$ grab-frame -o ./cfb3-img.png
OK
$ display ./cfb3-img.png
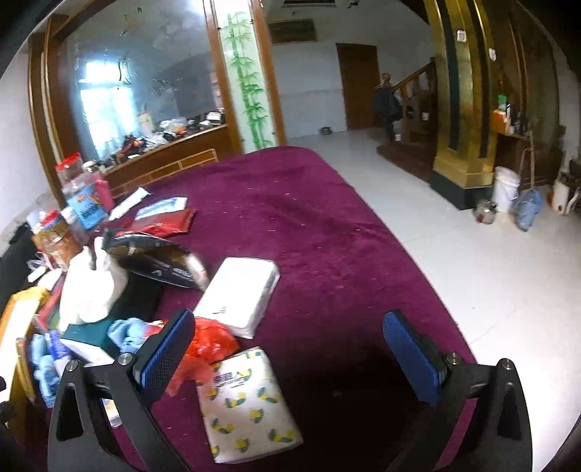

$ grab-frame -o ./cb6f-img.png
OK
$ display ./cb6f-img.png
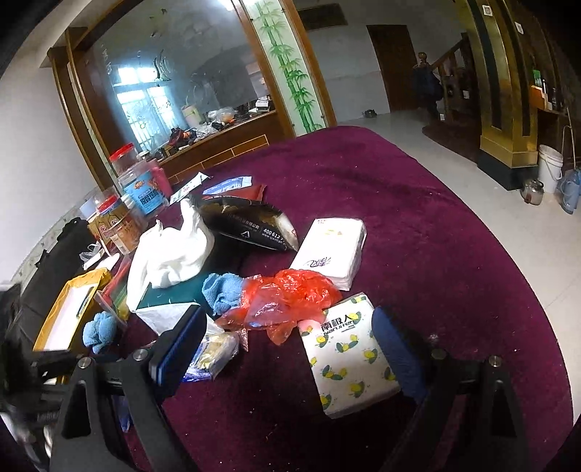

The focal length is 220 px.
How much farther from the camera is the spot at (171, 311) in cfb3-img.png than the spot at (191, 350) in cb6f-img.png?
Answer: 12.5 centimeters
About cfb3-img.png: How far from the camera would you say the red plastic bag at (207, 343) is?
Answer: 13.9 centimeters
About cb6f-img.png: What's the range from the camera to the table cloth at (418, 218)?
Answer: 22.0 centimeters
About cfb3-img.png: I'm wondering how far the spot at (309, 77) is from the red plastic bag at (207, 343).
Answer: 459.0 centimeters
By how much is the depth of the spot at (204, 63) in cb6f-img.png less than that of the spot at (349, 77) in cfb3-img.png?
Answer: 249.7 centimeters
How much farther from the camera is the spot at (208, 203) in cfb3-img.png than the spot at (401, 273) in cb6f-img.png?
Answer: 24.1 centimeters
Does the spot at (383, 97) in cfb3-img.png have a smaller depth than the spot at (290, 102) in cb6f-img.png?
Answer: No
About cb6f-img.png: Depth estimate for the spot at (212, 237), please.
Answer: 19.7 centimeters
